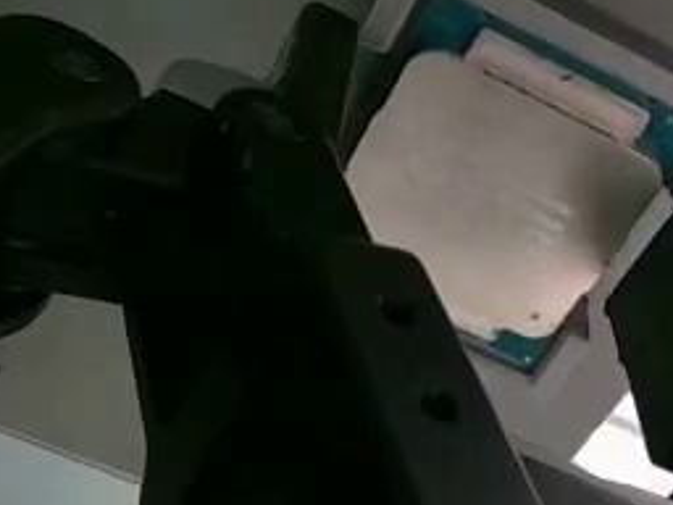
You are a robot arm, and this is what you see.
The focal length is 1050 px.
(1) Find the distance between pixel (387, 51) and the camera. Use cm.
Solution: 15.0cm
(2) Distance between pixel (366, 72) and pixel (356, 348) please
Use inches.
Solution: 3.1in
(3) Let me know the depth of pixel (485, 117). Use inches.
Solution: 5.9in
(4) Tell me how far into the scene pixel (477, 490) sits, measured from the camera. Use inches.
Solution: 2.9in
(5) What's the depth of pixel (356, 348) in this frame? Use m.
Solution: 0.083m
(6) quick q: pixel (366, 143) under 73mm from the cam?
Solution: Nope
